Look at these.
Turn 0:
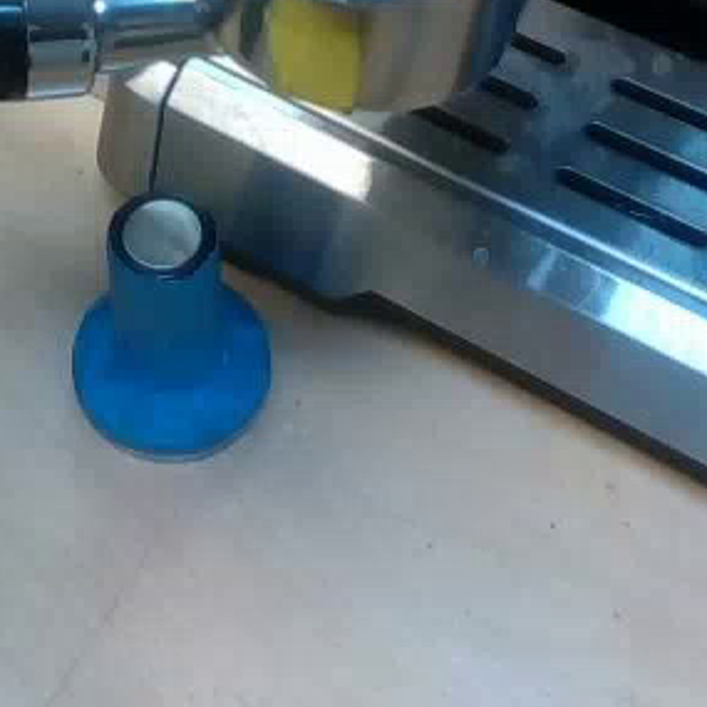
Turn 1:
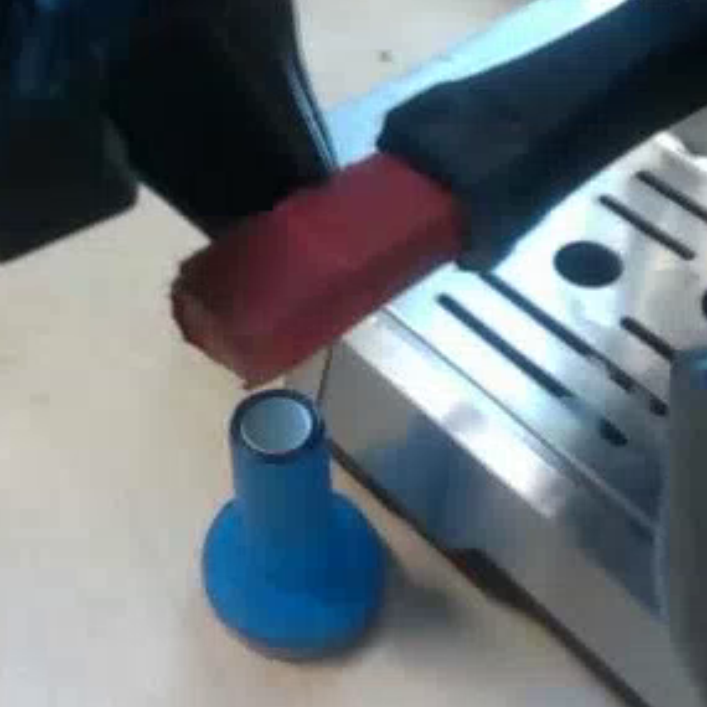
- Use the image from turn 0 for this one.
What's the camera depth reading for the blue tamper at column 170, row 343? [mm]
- about 353 mm
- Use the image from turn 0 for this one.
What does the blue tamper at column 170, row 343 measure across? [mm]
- about 48 mm
